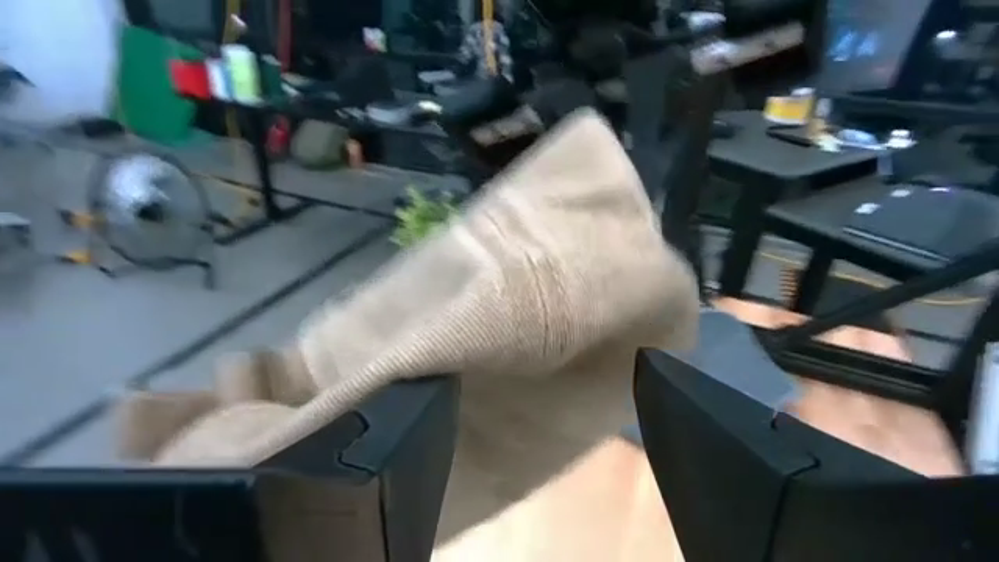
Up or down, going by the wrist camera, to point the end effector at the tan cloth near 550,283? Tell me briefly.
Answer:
Up, as the camera sees it.
